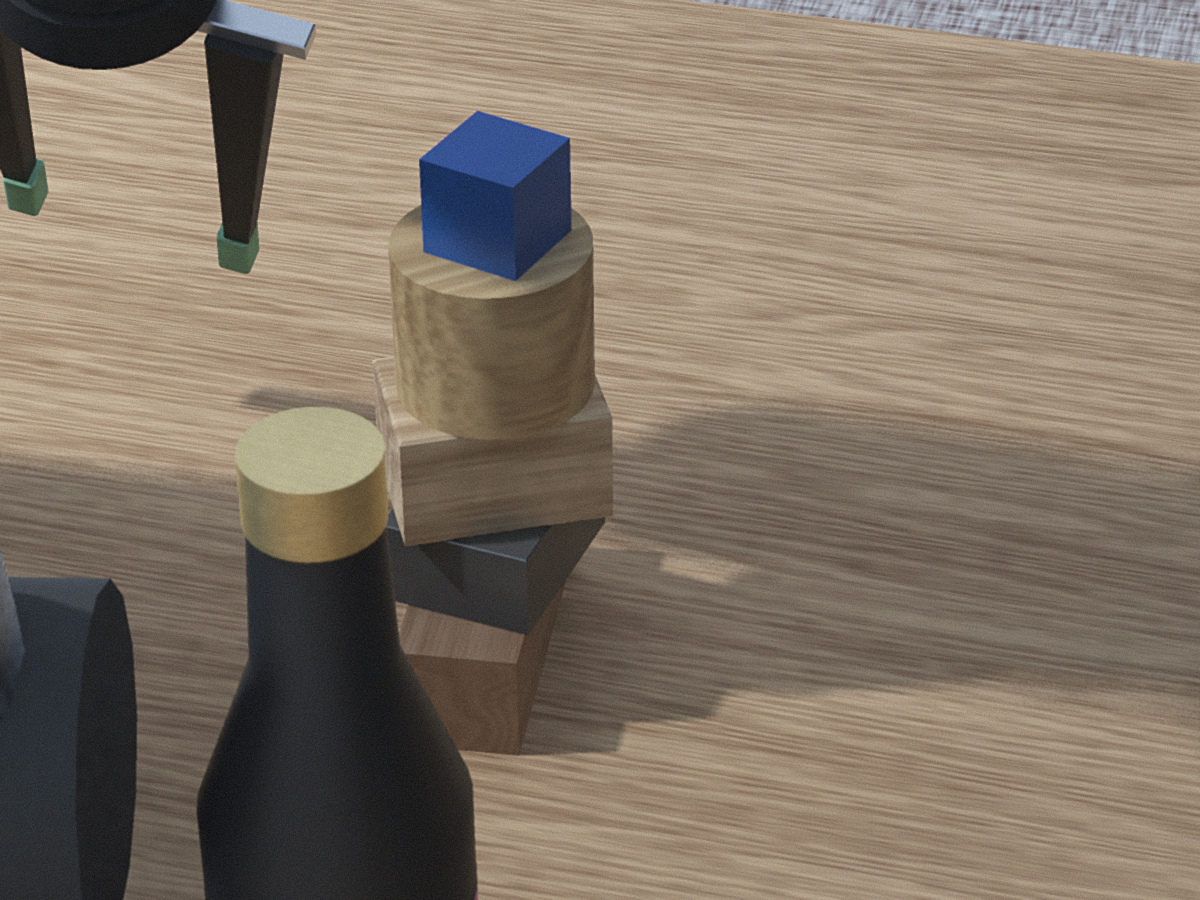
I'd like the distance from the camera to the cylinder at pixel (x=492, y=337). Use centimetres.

~91.3 cm

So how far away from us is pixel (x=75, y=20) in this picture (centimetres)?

~90.8 cm

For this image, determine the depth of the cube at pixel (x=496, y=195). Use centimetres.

~89.9 cm

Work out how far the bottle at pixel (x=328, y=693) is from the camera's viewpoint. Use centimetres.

~71.4 cm

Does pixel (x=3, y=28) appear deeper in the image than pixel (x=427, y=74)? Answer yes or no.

No

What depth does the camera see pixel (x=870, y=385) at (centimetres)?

~111.8 cm

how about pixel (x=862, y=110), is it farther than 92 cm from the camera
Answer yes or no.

Yes

